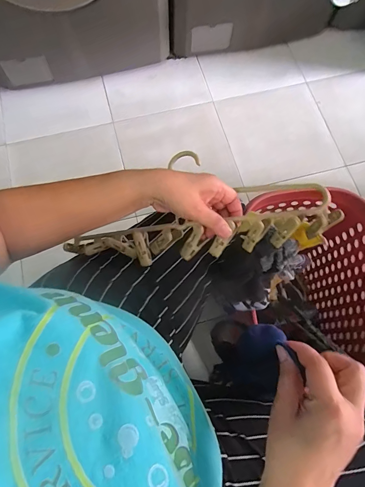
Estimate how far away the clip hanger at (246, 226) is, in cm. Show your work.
Opposite edges: (63, 244), (344, 215)
True span: about 42.1 cm
Span in pixels = sqrt((344 - 63)^2 + (244 - 215)^2) = 282 px
Focal length: about 320 px
Depth = focal length * true span / span in pixels = 320 * 42.1 / 282 = 47.8 cm
